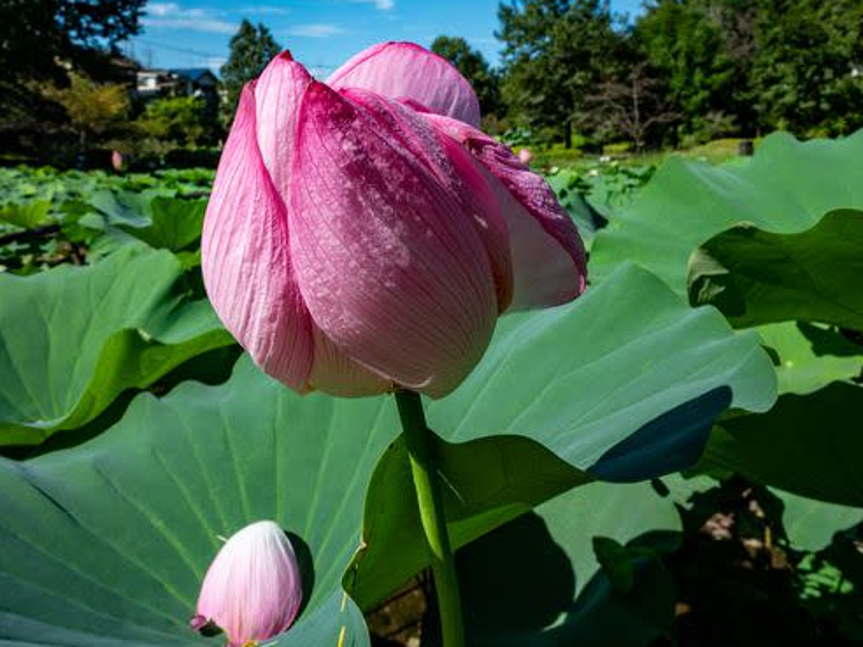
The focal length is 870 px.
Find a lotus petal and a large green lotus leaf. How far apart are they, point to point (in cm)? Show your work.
Lotus petal: pixel (385, 249), depth: about 27.8 cm
Large green lotus leaf: pixel (565, 416), depth: about 45.4 cm
Offset across the image: about 13.5 cm
Depth offset = 45.4 - 27.8 = 17.6 cm
Distance = sqrt(offset across the image^2 + depth offset^2) = sqrt(13.5^2 + 17.6^2) = 22.2 cm
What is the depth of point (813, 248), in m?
0.53
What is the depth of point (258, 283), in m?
0.29
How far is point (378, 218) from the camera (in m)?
0.28
